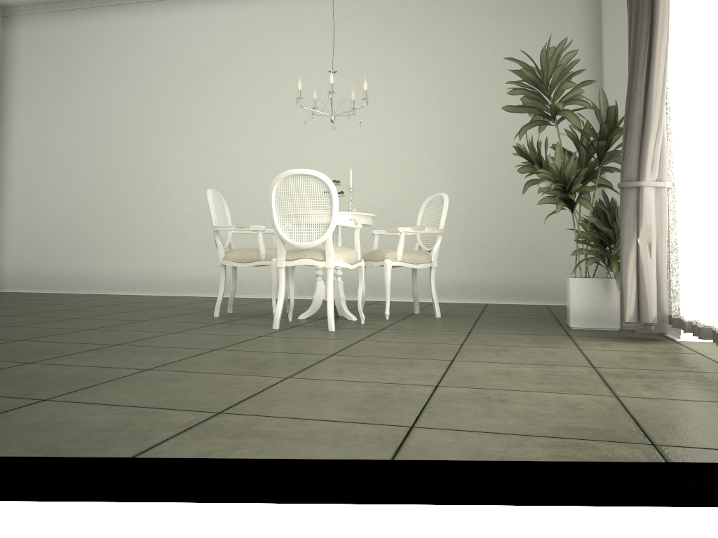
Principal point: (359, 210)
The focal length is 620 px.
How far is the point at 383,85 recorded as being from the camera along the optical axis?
7405 millimetres

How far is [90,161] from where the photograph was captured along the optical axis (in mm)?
8301

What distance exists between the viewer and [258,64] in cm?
782

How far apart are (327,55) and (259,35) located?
3.17 ft

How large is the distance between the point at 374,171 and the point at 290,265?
3.34m

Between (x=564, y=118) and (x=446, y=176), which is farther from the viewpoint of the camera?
(x=446, y=176)

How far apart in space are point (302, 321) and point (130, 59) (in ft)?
17.5

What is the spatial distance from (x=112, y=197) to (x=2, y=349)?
5336 mm

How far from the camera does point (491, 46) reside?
7137mm

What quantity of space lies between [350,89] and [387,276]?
331cm

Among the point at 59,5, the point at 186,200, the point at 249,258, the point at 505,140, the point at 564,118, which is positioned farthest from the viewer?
the point at 59,5

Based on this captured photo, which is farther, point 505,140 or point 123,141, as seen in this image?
point 123,141

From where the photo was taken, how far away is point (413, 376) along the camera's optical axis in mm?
2471

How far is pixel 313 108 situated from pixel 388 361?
296cm

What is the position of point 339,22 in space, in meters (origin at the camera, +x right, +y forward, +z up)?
(-0.25, 7.61, 2.31)

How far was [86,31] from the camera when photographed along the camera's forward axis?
334 inches

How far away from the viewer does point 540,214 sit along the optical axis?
22.5ft

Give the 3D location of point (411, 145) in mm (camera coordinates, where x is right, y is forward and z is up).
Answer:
(621, 7265, 766)

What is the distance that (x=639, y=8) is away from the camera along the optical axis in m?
3.47

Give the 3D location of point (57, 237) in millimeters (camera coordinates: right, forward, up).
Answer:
(-4053, 8332, -368)

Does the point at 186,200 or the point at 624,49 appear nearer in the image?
the point at 624,49

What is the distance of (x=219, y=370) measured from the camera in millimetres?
2560

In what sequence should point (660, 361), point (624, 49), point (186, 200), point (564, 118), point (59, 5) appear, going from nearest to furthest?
point (660, 361)
point (564, 118)
point (624, 49)
point (186, 200)
point (59, 5)
